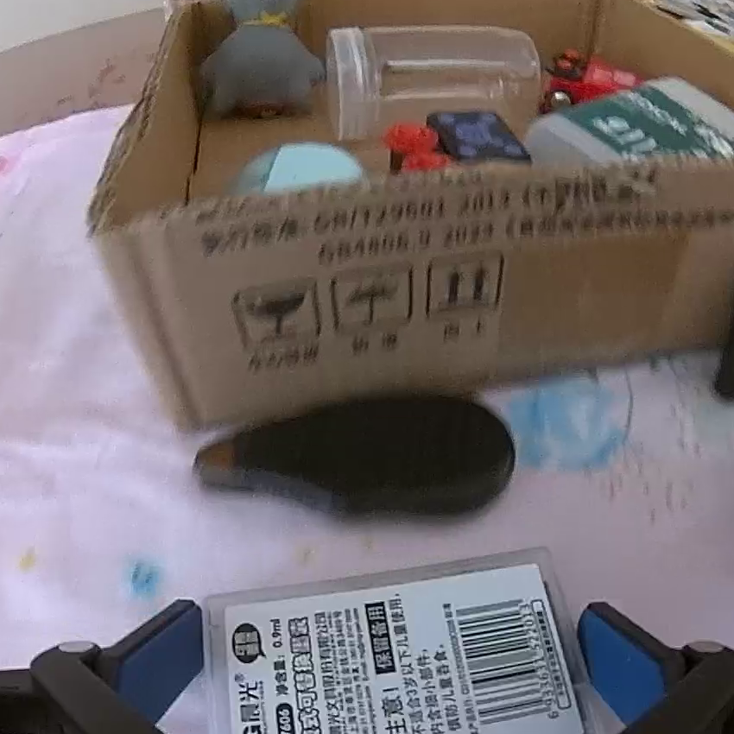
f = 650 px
the depth move for the black teardrop-shaped case @ (417, 452) to reach the grey plush toy, relative to the camera, is farther
From the black teardrop-shaped case @ (417, 452), the spot where the white barcode label @ (402, 679) is lies, in the camera's frame, 0.4 centimeters to the left, 4.9 centimeters down and 2.8 centimeters back.
Pushing the grey plush toy to the cardboard box @ (259, 308) moves it, in depth from the camera, closer
The side of the image the white barcode label must move toward to reach the cardboard box @ (259, 308) is the left.
